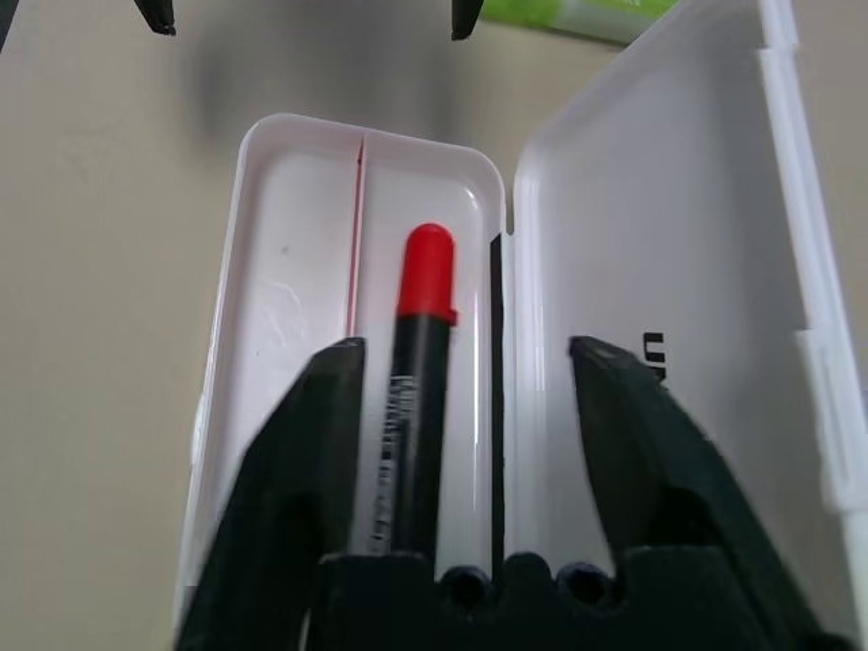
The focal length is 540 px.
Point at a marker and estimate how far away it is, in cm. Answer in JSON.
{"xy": [411, 455], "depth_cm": 14.2}
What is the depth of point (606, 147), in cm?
14.4
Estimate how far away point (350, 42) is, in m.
0.20
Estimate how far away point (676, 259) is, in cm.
11.4
